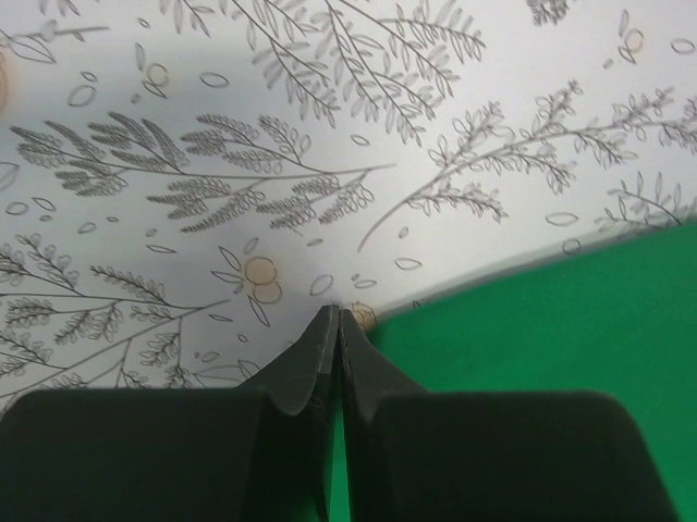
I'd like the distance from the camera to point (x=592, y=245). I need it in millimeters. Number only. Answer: 151
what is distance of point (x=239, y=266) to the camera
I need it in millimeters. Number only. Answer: 144
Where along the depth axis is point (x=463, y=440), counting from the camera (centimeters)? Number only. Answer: 3.1
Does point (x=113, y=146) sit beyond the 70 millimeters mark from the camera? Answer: yes
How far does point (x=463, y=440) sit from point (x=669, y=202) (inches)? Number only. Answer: 6.4
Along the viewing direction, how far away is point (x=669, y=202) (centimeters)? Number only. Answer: 14.8
